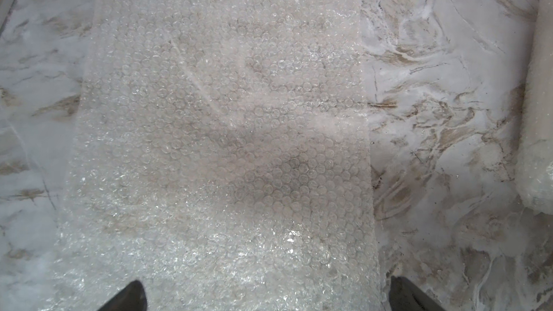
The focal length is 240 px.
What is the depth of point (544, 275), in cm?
25.8
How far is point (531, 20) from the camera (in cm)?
33.4
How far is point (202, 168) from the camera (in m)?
0.244
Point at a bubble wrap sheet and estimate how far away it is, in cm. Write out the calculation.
Pixel: (217, 203)
Edges: (75, 139), (368, 148)
Apparent span = √((368 - 75)² + (148 - 139)²) = 293 px
Physical span ≈ 29.9 cm
Distance from the camera = focal length × physical span / apparent span = 240 × 29.9 / 293 = 24.5 cm
